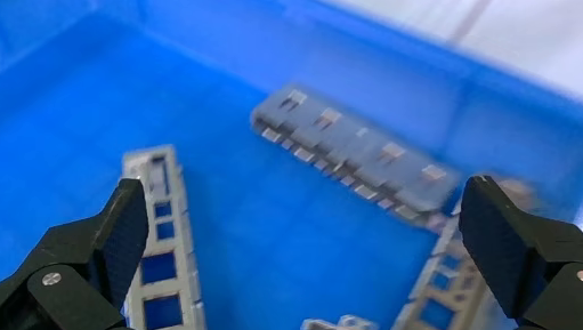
### Not the pixel distance, the real one: how far is the silver bracket near (164, 258) from the surface at (394, 276)?
10.8 cm

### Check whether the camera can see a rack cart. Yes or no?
no

